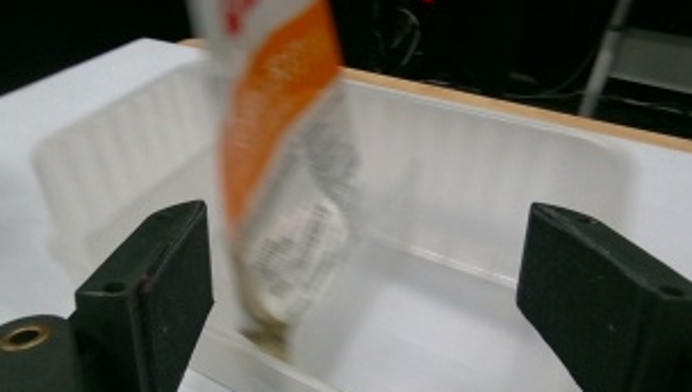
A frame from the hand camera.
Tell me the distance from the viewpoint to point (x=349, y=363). 22.9 cm
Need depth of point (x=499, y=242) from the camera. 26.2 cm
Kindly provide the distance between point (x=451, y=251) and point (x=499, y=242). 2.8 cm
